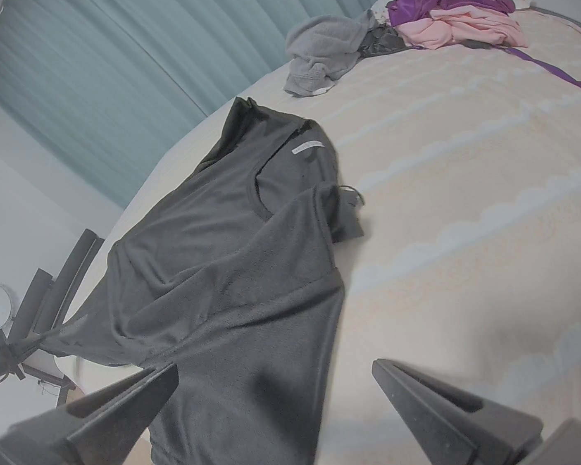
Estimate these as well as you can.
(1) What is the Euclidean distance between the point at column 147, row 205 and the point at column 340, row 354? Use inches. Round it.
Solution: 27
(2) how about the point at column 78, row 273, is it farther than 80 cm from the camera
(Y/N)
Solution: Y
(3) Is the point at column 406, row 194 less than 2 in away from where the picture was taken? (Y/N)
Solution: N
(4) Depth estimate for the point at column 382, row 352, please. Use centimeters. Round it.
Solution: 9
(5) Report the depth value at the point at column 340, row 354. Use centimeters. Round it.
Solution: 10
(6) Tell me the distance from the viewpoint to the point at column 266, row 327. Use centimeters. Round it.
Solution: 12
